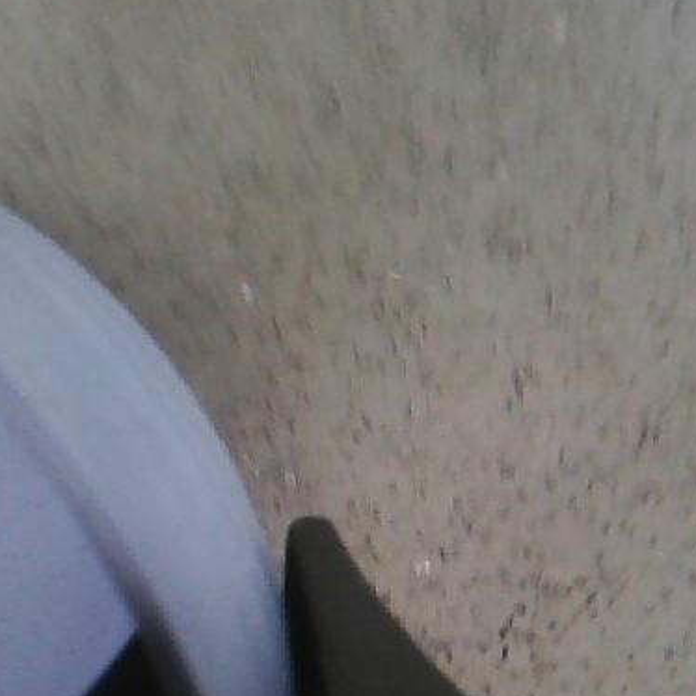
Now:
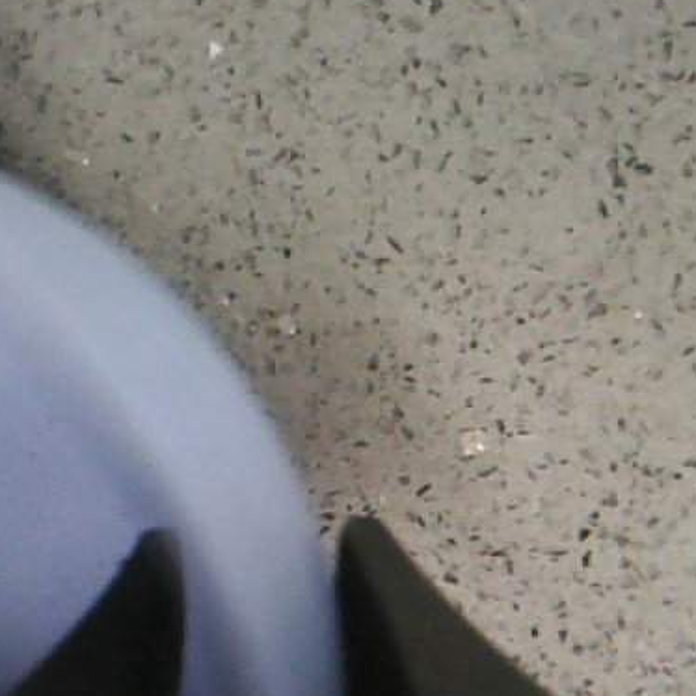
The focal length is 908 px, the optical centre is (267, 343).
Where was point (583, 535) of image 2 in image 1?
[502, 633]
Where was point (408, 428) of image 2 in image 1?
[376, 553]
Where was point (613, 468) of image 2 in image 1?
[522, 583]
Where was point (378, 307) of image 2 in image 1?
[355, 463]
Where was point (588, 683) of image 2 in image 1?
out of view
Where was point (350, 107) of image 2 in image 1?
[337, 324]
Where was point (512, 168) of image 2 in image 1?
[447, 369]
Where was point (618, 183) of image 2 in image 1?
[520, 381]
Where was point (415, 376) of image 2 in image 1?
[381, 514]
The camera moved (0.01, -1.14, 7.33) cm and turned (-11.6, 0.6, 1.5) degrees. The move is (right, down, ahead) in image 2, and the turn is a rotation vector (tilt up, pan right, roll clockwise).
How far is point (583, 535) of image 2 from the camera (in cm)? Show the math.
Match in image 1: (502, 633)
Lens distortion: small
Without the rotation = (502, 633) rotated by (11.6, -0.6, -1.5) degrees = (487, 434)
Disparity in y = 434 - 535 = -101 px
Pixels from centre = 434 - 343 = 91 px
Depth = (focal length · move down - pixels from centre · move ahead) / disparity = (908 · (-1.14) - 91 · 7.33) / (-101) = (-1035.12 - 667.03) / (-101) = -1702.15 / (-101) = 16.9 cm
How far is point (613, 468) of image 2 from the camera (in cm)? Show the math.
Match in image 1: (522, 583)
Lens distortion: small
Without the rotation = (522, 583) rotated by (11.6, -0.6, -1.5) degrees = (508, 387)
Disparity in x = 508 - 613 = -105 px
Pixels from centre = 508 - 267 = 241 px
Depth = (focal length · move right - pixels from centre · move ahead) / disparity = (908 · 0.01 - 241 · 7.33) / (-105) = (9.08 - 1766.53) / (-105) = -1757.45 / (-105) = 16.7 cm
